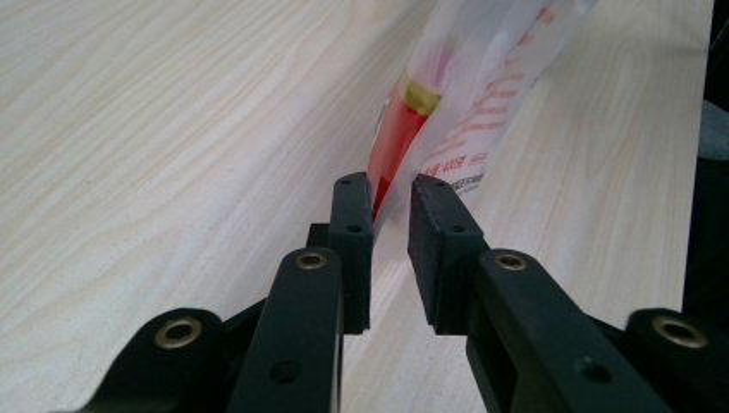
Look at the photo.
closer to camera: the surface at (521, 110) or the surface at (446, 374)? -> the surface at (446, 374)
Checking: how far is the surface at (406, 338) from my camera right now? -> approximately 16.9 centimeters
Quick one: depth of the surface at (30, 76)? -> approximately 20.6 centimeters
